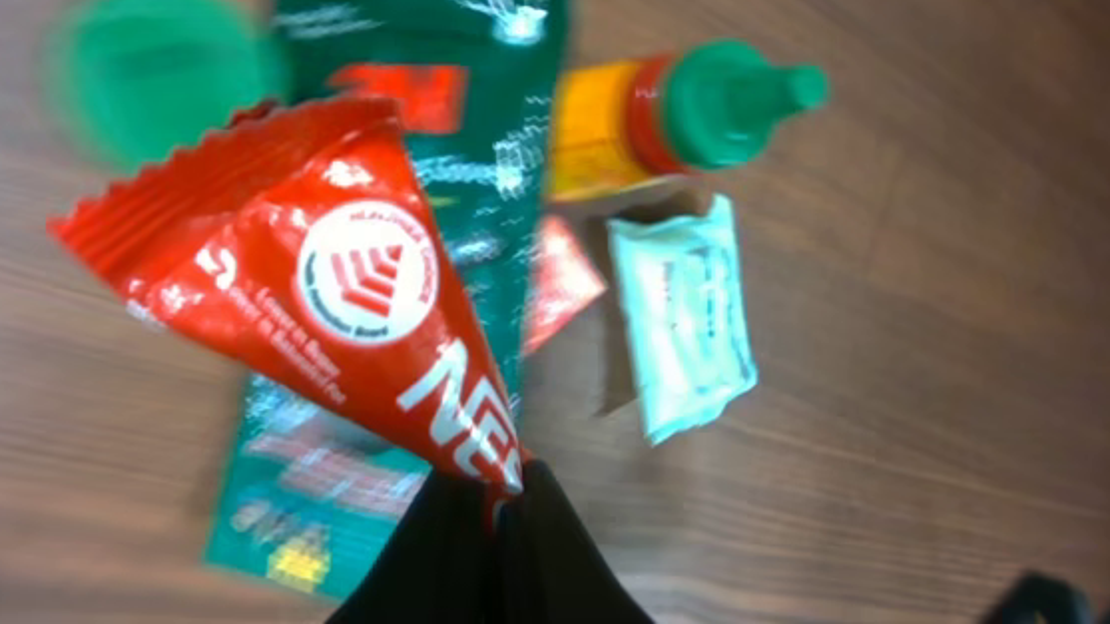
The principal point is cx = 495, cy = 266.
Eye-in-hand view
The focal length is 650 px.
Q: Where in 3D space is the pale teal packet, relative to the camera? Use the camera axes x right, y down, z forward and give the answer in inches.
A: (3.9, -0.2, 14.0)
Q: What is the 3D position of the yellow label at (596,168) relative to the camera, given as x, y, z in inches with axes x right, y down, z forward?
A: (1.6, -1.5, 10.2)
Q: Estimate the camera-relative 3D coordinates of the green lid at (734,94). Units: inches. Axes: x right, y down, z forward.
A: (3.0, -2.1, 8.0)
